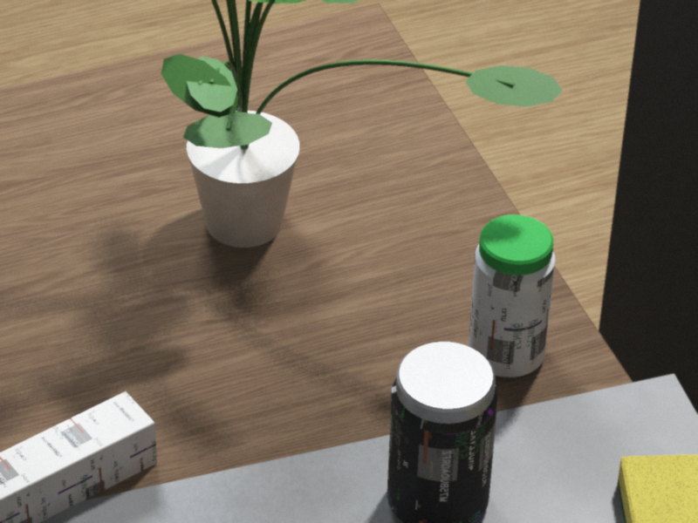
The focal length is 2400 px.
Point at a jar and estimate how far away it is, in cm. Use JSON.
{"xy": [512, 294], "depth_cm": 179.1}
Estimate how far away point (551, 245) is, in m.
1.79
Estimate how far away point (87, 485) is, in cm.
175.0
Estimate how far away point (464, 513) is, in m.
1.72
